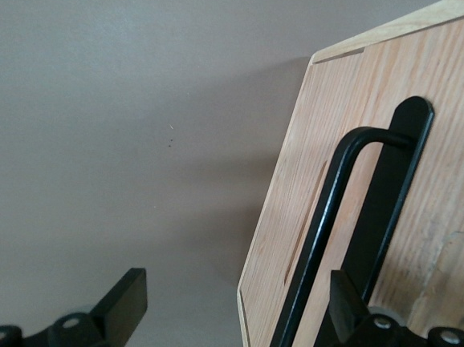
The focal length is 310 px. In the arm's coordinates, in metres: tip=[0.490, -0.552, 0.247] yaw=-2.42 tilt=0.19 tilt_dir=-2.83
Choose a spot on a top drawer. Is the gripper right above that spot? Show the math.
Top drawer: at (449, 202)
Going straight down, the gripper lands at: (214, 154)
Error right in the picture ≈ 0.080 m
Error up in the picture ≈ 0.043 m (as if seen from straight overhead; perspective puts the point's pixel below the landing spot)
Picture right, in the arm's axes = (cos(yaw), sin(yaw)) = (cos(-2.42), sin(-2.42)) = (-0.751, -0.661)
Picture up, in the arm's axes = (-sin(yaw), cos(yaw)) = (0.661, -0.751)
Move = error right × picture right + error up × picture up = 0.080 × (-0.751, -0.661) + 0.043 × (0.661, -0.751) = (-0.032, -0.085) m
New position = tip + move = (0.490, -0.552) + (-0.032, -0.085) = (0.458, -0.637) m
Length of the move = √((-0.032)² + (-0.085)²) = 0.091 m
Lined up (within 0.02 m)? 0.091 ≥ 0.02, so no
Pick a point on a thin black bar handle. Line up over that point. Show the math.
Thin black bar handle: at (327, 203)
Going straight down, the gripper lands at: (214, 154)
Error right in the picture ≈ 0.043 m
Error up in the picture ≈ 0.033 m (as if seen from straight overhead; perspective puts the point's pixel below the landing spot)
Picture right, in the arm's axes = (cos(yaw), sin(yaw)) = (cos(-2.42), sin(-2.42)) = (-0.751, -0.661)
Picture up, in the arm's axes = (-sin(yaw), cos(yaw)) = (0.661, -0.751)
Move = error right × picture right + error up × picture up = 0.043 × (-0.751, -0.661) + 0.033 × (0.661, -0.751) = (-0.010, -0.053) m
New position = tip + move = (0.490, -0.552) + (-0.010, -0.053) = (0.480, -0.605) m
Length of the move = √((-0.010)² + (-0.053)²) = 0.054 m
Lined up before the move (within 0.02 m)? 0.054 ≥ 0.02, so no
